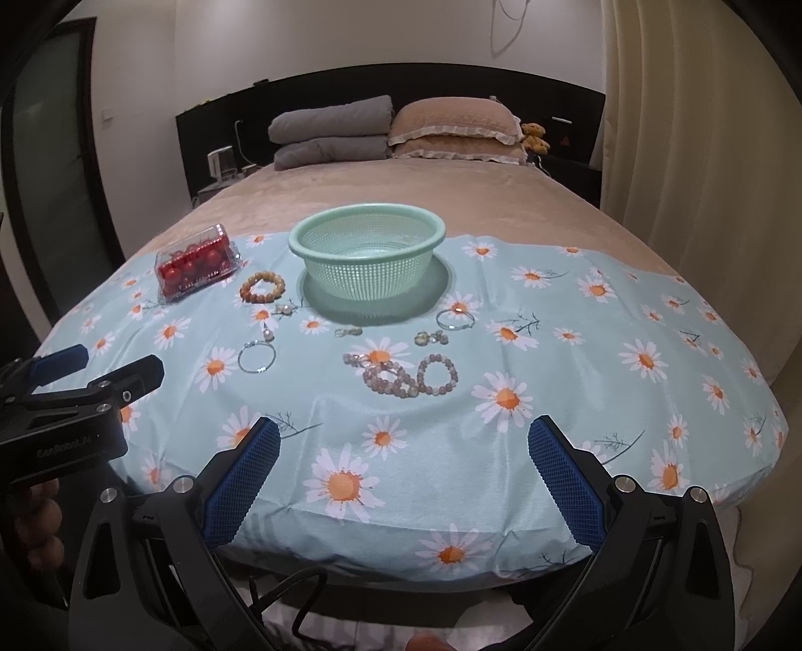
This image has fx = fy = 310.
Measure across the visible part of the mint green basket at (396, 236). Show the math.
Real span ≈ 16.4 cm
Edges: (292, 252), (432, 252)
Span in the image = 432 − 292 = 140 px
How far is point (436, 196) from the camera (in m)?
0.749
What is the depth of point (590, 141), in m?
1.439
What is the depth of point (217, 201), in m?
0.962
